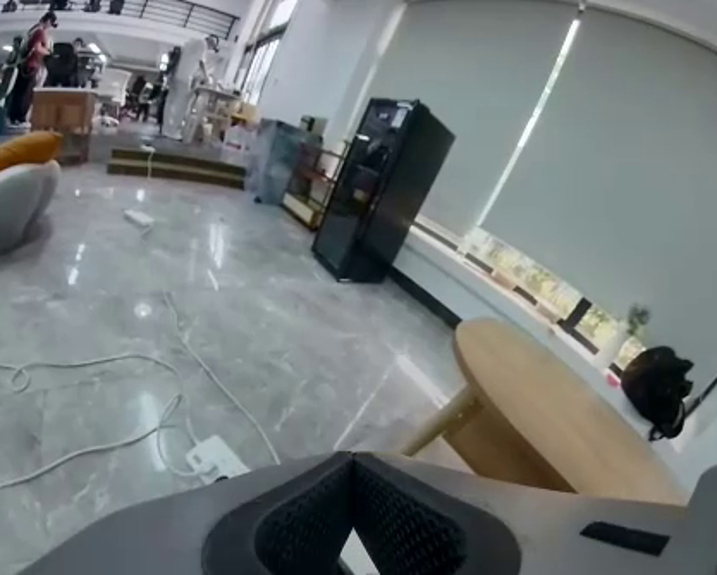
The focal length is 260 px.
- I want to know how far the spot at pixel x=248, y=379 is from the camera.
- Approximately 26.7 in.
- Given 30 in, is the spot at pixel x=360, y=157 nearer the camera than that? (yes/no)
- No.
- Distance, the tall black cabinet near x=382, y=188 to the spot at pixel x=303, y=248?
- Approximately 28.1 in.
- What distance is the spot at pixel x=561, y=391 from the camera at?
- Approximately 15.8 in.
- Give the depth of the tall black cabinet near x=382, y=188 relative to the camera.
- Approximately 52.1 in.
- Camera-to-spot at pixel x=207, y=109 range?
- Approximately 125.6 in.
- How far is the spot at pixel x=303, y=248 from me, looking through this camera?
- Approximately 69.6 in.
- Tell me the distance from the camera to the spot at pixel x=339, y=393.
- Approximately 30.7 in.
